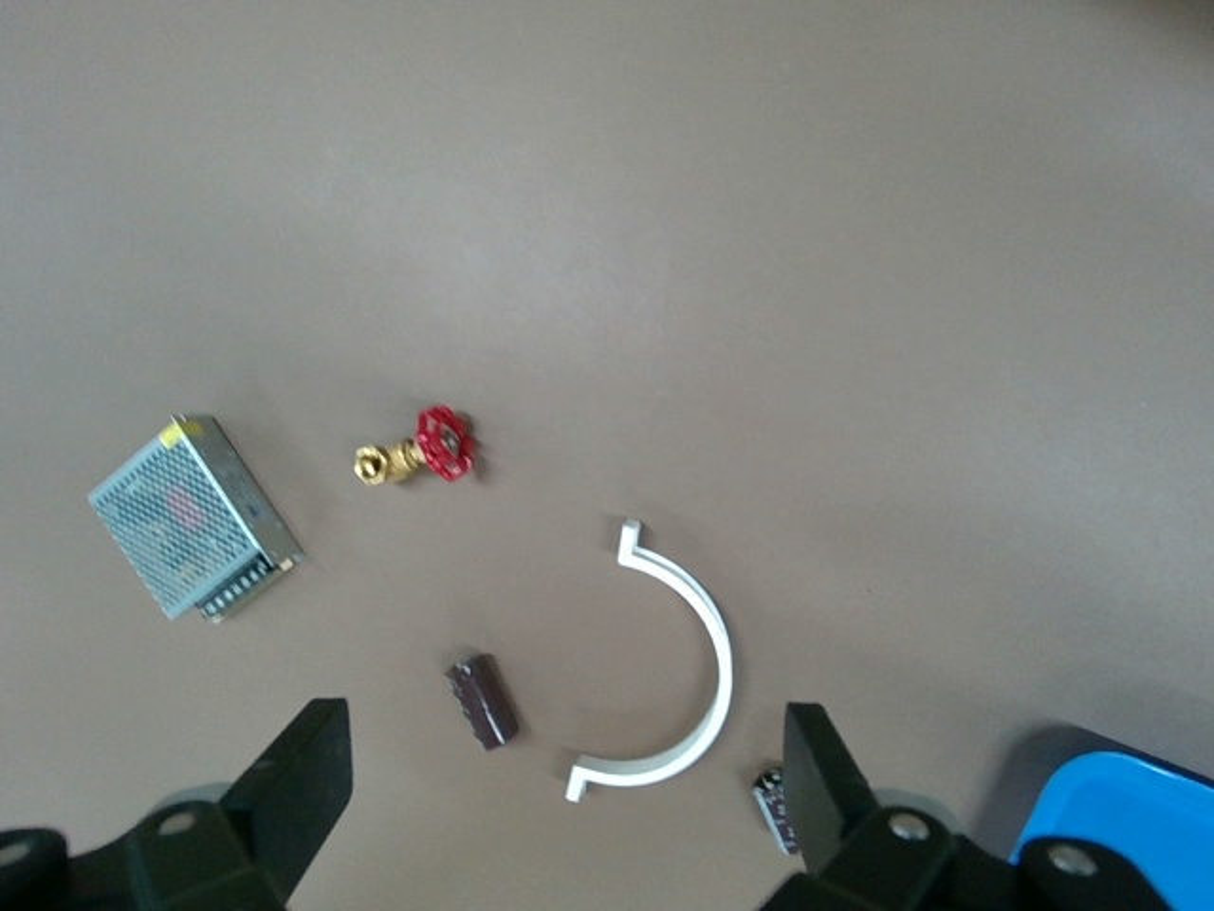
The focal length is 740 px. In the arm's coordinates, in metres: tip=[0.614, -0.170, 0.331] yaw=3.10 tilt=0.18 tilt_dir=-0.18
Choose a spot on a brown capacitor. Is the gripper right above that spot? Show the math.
Brown capacitor: at (478, 687)
Spot straight below the gripper: (686, 522)
Error right in the picture ≈ -0.144 m
Error up in the picture ≈ -0.115 m
Picture right, in the arm's axes = (cos(yaw), sin(yaw)) = (cos(3.10), sin(3.10)) = (-0.999, 0.042)
Picture up, in the arm's axes = (-sin(yaw), cos(yaw)) = (-0.042, -0.999)
Move = error right · picture right + error up · picture up = -0.144 · (-0.999, 0.042) + (-0.115) · (-0.042, -0.999) = (0.149, 0.109) m
New position = tip + move = (0.614, -0.170) + (0.149, 0.109) = (0.763, -0.061) m
Length of the move = √(0.149² + 0.109²) = 0.185 m
Lined up (within 0.02 m)? 0.185 ≥ 0.02, so no
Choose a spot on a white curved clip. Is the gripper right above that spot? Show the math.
White curved clip: at (621, 773)
Spot straight below the gripper: (686, 522)
Error right in the picture ≈ -0.046 m
Error up in the picture ≈ -0.172 m
Picture right, in the arm's axes = (cos(yaw), sin(yaw)) = (cos(3.10), sin(3.10)) = (-0.999, 0.042)
Picture up, in the arm's axes = (-sin(yaw), cos(yaw)) = (-0.042, -0.999)
Move = error right · picture right + error up · picture up = -0.046 · (-0.999, 0.042) + (-0.172) · (-0.042, -0.999) = (0.053, 0.170) m
New position = tip + move = (0.614, -0.170) + (0.053, 0.170) = (0.667, 0.000) m
Length of the move = √(0.053² + 0.170²) = 0.178 m
Lined up (within 0.02 m)? 0.178 ≥ 0.02, so no
